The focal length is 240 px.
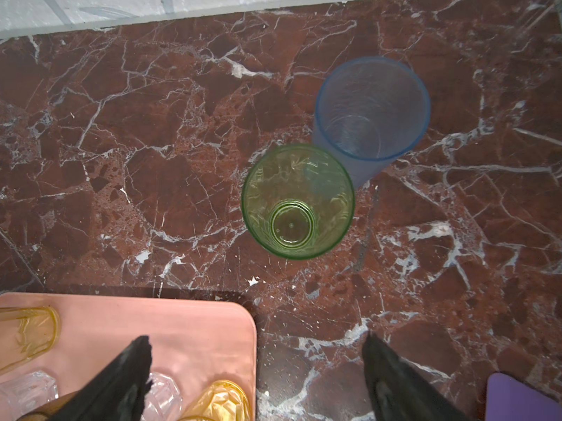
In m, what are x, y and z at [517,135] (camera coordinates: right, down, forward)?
(0.292, -0.088, 0.335)

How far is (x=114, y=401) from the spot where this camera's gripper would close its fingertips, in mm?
47

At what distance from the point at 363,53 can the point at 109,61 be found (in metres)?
0.41

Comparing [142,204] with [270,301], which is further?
[142,204]

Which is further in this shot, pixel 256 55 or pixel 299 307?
pixel 256 55

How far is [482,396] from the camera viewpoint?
28.1cm

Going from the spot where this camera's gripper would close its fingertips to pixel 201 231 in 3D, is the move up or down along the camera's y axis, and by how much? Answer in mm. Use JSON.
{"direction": "up", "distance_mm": 24}

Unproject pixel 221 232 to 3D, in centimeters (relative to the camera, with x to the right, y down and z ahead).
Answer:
(-8.3, 2.8, 31.6)

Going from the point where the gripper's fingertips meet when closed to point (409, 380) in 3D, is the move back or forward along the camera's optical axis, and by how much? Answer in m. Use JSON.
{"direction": "back", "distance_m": 0.019}

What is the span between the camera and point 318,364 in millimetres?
286

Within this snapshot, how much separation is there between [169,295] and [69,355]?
153 mm

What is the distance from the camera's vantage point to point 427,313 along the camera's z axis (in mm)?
296

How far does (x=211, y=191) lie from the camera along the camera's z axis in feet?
1.07

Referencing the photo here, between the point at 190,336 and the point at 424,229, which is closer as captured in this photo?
the point at 190,336

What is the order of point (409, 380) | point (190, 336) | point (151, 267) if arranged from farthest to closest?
point (151, 267) > point (190, 336) > point (409, 380)

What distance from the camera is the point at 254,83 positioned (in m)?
0.36

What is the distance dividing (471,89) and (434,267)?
9.02 inches

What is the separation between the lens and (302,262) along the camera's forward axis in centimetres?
30.8

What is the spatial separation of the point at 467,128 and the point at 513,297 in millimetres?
196

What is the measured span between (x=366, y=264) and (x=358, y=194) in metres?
0.08

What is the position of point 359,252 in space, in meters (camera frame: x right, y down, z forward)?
(0.095, 0.049, 0.310)

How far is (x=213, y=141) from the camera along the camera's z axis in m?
0.34

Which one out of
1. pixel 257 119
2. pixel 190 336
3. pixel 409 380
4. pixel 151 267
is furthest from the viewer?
pixel 257 119

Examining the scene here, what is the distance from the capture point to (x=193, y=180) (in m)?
0.33

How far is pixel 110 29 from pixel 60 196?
11.14 inches

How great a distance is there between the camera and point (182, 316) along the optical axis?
0.959 feet

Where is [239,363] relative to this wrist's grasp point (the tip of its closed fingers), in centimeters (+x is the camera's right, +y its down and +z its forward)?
(-3.9, 12.2, 18.9)
